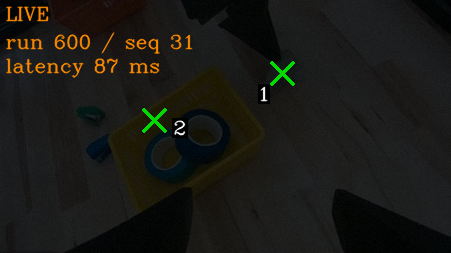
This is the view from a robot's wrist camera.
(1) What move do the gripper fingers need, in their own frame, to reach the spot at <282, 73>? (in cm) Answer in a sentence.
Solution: Travel 4.2 centimeters right, 3.0 centimeters up and 24.2 centimeters forward.
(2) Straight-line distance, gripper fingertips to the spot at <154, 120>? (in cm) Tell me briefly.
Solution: Around 25.4 centimeters to the spot at <154, 120>.
